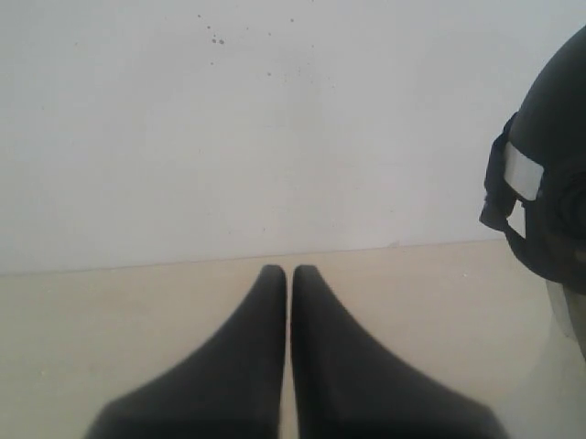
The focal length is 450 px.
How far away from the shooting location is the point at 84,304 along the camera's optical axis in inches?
23.80

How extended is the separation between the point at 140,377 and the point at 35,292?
0.813 feet

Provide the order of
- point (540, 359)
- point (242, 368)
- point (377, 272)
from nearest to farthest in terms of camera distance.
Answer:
point (242, 368) → point (540, 359) → point (377, 272)

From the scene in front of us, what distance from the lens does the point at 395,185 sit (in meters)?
0.695

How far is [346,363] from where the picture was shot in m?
0.071

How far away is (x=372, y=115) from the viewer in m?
0.637

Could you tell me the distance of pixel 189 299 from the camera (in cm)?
61.3

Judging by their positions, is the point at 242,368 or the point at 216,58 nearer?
the point at 242,368

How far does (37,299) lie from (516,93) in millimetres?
725

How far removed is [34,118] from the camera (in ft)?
1.875

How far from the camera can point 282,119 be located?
2.031 feet

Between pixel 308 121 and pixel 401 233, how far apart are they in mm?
253

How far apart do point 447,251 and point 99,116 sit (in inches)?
21.97

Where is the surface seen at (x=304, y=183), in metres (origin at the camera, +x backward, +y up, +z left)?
(-0.669, 0.024, -0.021)

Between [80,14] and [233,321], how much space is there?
0.552 meters

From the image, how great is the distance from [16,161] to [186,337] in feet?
1.048

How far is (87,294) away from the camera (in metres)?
0.624

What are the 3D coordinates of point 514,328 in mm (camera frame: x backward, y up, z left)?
(-567, -161, -279)

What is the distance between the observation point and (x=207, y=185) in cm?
64.6

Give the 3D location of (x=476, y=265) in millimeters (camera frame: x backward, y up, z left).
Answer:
(-700, -102, -287)

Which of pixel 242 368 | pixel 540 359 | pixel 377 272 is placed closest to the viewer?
pixel 242 368
